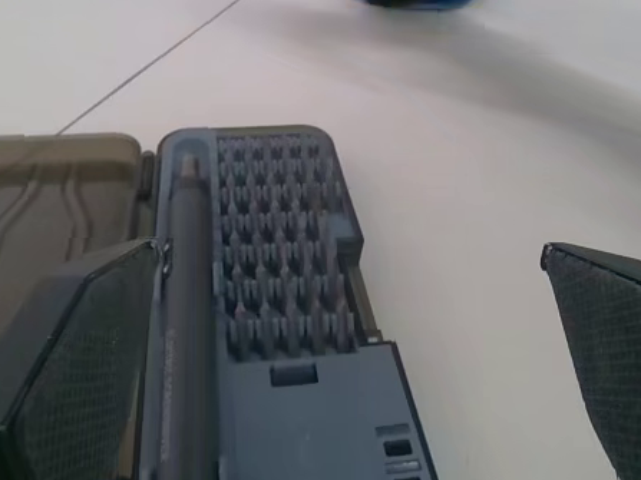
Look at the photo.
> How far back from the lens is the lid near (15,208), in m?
roughly 0.229 m
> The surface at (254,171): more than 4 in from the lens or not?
yes
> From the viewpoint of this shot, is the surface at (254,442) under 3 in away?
no
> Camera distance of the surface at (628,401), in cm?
roughly 7.9 cm
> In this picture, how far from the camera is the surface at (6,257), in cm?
roughly 21.0 cm
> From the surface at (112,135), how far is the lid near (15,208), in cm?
roughly 5.6 cm
